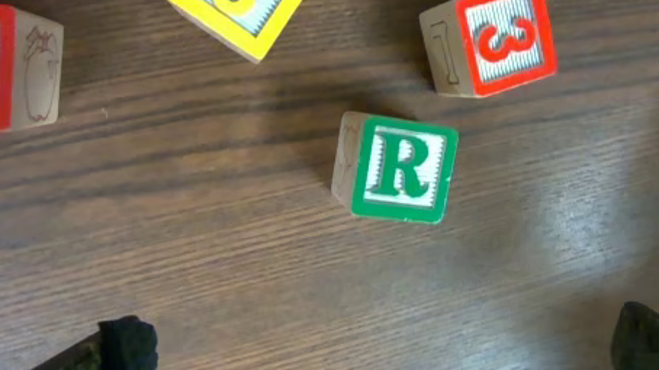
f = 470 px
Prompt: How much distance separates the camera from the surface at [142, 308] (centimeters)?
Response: 16.7 cm.

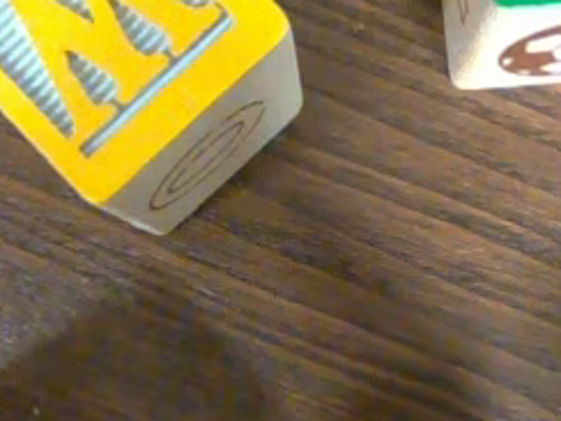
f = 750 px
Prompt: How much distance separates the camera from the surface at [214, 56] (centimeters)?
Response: 8.7 cm.

